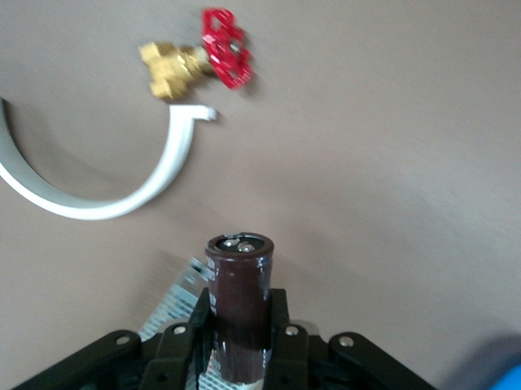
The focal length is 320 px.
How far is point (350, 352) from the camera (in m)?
0.104
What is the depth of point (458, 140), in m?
0.239
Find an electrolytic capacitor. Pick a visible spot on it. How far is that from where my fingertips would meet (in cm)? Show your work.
Where the fingertips would meet: pixel (243, 317), depth ≈ 16.4 cm
Electrolytic capacitor: pixel (238, 305), depth ≈ 13.1 cm
Ahead = object depth - fingertip depth = 13.1 - 16.4 = -3.3 cm
Right of the fingertips ≈ 0.0 cm
Down from the fingertips ≈ -1.8 cm
Distance = √(ahead² + right² + down²) = √((-3.3)² + 0.0² + (-1.8)²) = 3.8 cm
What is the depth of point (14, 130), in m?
0.258
